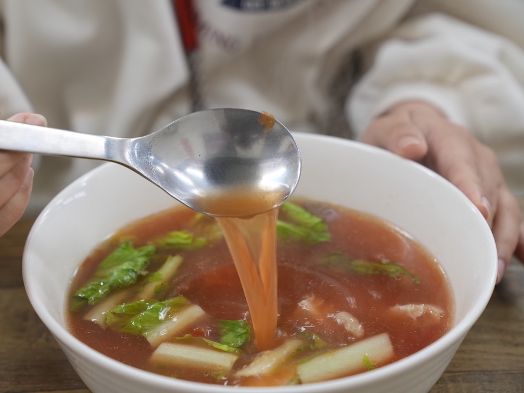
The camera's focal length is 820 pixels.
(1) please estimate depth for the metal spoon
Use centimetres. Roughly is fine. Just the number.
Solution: 36
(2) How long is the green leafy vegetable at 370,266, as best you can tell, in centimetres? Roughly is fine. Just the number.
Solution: 5
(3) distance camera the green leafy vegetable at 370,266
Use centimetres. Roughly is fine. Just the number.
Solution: 39
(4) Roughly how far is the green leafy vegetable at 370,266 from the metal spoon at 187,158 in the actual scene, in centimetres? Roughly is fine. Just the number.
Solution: 10
